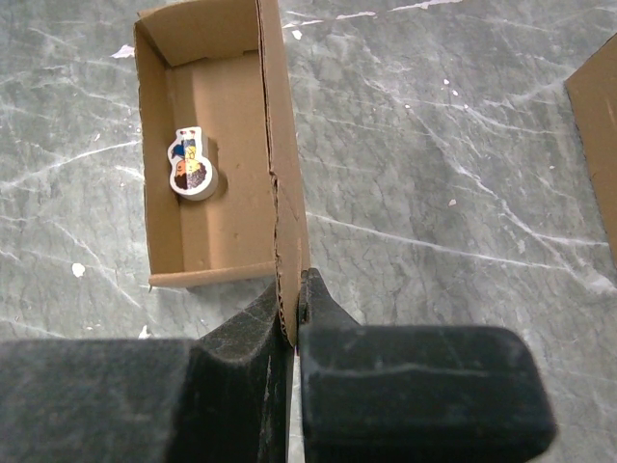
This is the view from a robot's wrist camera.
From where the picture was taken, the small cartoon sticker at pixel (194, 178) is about 10.4 inches away.
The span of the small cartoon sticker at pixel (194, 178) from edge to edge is 1.0 inches.
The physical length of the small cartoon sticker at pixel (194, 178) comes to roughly 2.0 inches.
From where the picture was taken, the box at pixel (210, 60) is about 11.6 inches away.
